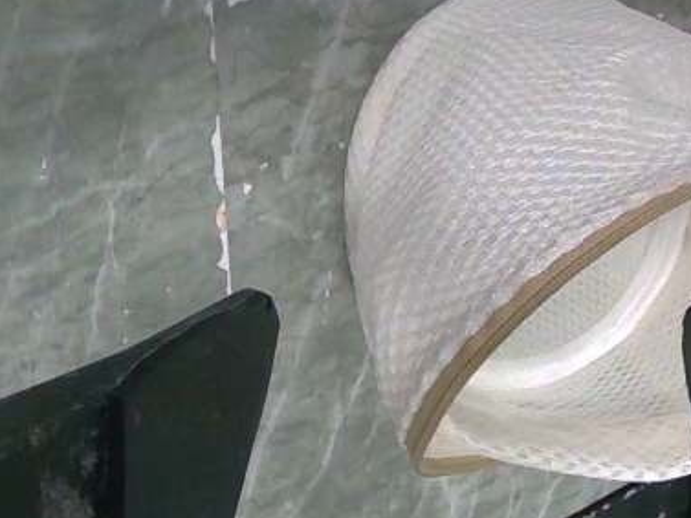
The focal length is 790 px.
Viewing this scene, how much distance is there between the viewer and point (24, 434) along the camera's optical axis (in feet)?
0.293

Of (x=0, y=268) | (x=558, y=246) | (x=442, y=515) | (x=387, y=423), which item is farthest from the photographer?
(x=442, y=515)

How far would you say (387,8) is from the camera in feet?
0.896

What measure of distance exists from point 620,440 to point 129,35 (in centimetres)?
18.6

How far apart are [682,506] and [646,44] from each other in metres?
0.336

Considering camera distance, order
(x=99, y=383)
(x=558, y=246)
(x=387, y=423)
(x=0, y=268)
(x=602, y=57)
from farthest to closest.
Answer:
(x=387, y=423) → (x=0, y=268) → (x=602, y=57) → (x=558, y=246) → (x=99, y=383)

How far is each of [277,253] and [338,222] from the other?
0.079ft

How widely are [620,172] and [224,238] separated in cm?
13.6

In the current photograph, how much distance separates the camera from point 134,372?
10.8 centimetres

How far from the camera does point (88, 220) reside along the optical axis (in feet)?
0.807

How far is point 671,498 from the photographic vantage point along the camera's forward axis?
0.446m

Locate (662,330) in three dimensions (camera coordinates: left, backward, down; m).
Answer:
(-0.136, -0.323, 0.031)

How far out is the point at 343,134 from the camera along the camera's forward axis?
27.8 cm

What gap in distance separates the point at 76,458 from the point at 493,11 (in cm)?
21.4

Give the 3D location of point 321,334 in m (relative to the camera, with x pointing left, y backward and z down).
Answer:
(0.007, -0.295, 0.027)

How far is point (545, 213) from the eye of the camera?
6.97 inches

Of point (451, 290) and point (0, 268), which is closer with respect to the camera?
point (451, 290)

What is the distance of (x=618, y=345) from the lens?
13.07 inches

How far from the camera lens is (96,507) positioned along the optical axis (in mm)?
95

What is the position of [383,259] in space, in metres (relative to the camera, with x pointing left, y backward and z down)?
(-0.011, -0.215, 0.000)

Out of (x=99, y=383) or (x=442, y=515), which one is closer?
(x=99, y=383)

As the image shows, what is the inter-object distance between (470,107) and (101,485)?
6.14 inches

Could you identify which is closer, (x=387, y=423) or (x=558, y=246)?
(x=558, y=246)
